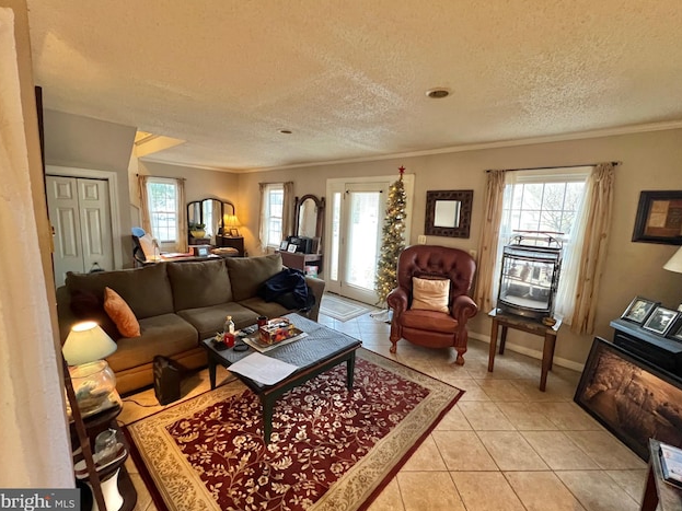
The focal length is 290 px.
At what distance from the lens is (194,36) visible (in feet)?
4.62

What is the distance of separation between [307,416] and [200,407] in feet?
2.55

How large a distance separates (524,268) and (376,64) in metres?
2.32

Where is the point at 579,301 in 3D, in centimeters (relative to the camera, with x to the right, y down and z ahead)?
(229, 44, 279)

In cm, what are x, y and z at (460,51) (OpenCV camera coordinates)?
(59, -101, 144)

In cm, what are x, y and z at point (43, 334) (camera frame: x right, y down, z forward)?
(-63, 17, 63)

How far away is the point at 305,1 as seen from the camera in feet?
3.72

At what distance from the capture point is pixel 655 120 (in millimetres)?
2309

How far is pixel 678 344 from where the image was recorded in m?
1.95

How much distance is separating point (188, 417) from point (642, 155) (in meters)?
4.14

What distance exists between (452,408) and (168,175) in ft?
20.3

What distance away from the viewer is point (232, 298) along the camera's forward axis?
328 centimetres

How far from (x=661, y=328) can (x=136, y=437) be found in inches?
143

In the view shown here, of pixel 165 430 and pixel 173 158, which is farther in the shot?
pixel 173 158

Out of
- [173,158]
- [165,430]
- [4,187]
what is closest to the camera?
[4,187]

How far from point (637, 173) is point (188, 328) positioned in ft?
13.3

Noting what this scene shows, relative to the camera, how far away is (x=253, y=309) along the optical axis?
3091mm

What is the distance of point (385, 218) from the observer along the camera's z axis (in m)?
4.01

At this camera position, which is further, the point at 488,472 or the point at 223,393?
the point at 223,393

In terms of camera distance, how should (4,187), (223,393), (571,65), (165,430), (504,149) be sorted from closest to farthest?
(4,187)
(571,65)
(165,430)
(223,393)
(504,149)

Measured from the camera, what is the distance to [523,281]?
2.82m

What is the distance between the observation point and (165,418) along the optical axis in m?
2.03

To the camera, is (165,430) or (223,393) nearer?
(165,430)
